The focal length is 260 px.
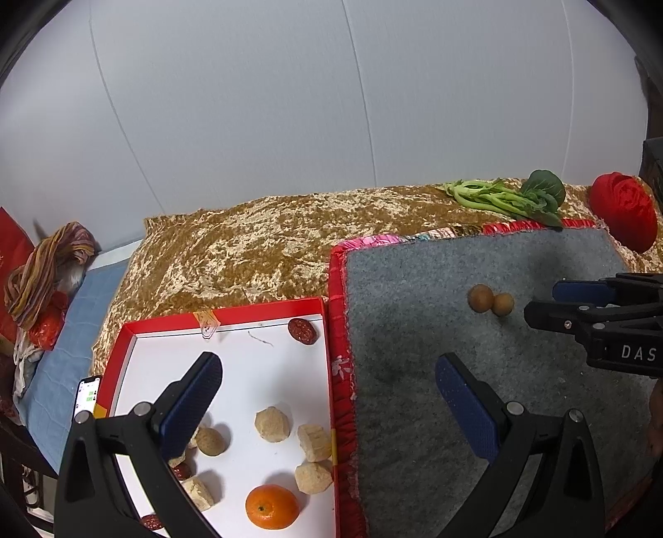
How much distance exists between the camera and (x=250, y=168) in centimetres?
31.6

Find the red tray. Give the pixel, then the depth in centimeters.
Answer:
[223,320], 21.0 centimeters

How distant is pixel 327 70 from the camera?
221 mm

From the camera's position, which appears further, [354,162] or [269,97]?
[354,162]

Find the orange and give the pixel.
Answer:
(271, 507)

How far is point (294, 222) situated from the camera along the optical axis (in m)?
0.296

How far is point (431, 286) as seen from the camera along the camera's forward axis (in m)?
0.206

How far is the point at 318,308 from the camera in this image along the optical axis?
0.203 metres

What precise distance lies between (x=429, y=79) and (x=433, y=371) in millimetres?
311

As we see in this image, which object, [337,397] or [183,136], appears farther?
[183,136]

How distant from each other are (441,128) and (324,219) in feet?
0.638

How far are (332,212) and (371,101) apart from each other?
0.148 metres

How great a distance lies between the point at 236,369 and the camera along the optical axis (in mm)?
189

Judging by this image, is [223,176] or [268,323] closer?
[268,323]

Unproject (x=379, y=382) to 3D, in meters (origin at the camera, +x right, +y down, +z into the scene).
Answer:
(0.035, 0.071, 0.163)

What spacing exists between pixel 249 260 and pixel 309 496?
0.231 m

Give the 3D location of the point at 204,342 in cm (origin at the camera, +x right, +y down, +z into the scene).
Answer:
(-11.5, 5.8, 21.3)

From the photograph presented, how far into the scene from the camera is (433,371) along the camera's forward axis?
6.31 inches

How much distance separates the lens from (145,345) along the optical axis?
22.1 centimetres
